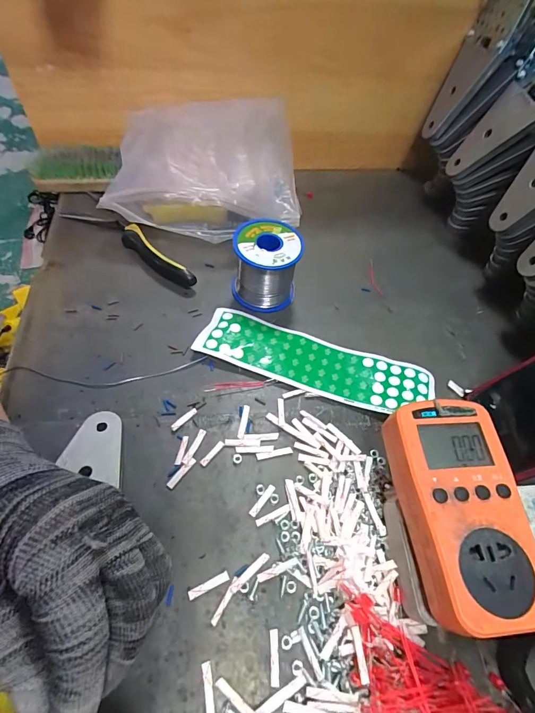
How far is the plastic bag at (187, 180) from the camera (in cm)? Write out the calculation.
Edge pixels: (98, 202), (299, 202)
True size ≈ 22.9 cm
Size in pixels = 299 − 98 = 201 px
Focal length ≈ 370 px
Distance = focal length × true size ÷ size in pixels = 370 × 22.9 ÷ 201 = 42.2 cm
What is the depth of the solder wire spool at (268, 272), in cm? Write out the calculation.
Edge pixels: (266, 219), (266, 313)
True size ≈ 9.4 cm
Size in pixels = 313 − 219 = 94 px
Distance = focal length × true size ÷ size in pixels = 370 × 9.4 ÷ 94 = 37.0 cm
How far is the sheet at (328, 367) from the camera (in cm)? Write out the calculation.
Edge pixels: (203, 328), (433, 399)
True size ≈ 22.5 cm
Size in pixels = √((433 − 203)² + (399 − 328)²) = 241 px
Distance = focal length × true size ÷ size in pixels = 370 × 22.5 ÷ 241 = 34.5 cm
